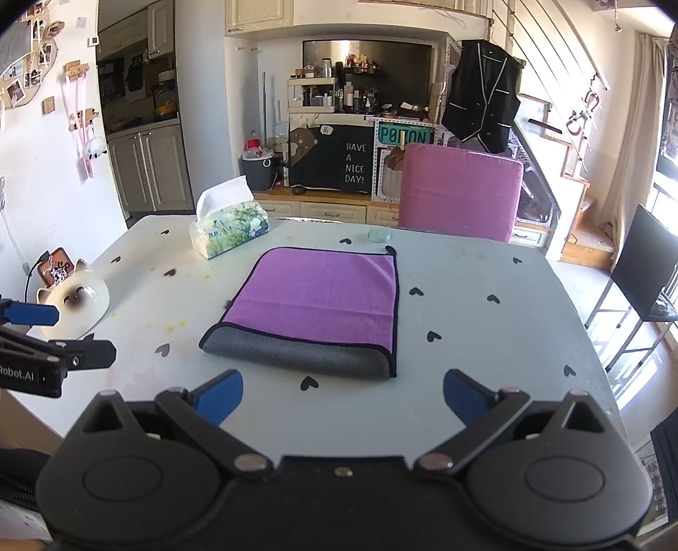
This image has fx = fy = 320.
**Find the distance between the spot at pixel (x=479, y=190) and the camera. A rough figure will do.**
Approximately 1.72 meters.

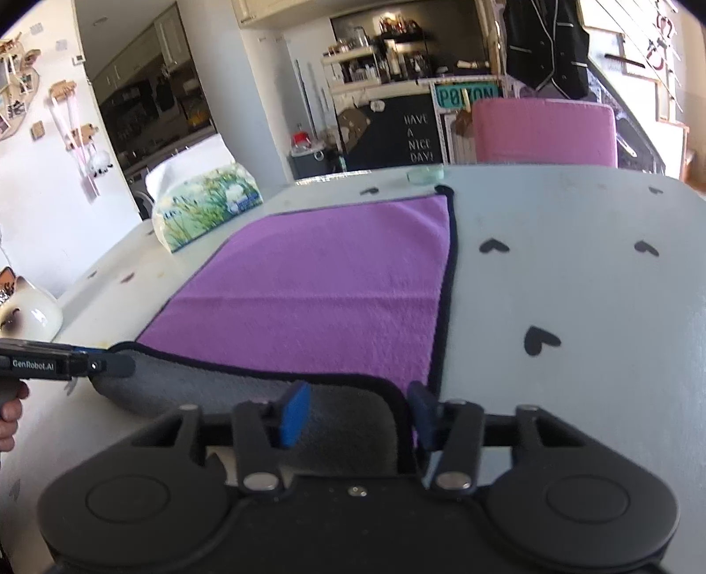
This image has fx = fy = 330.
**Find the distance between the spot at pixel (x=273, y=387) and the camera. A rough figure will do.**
Approximately 0.19 meters.

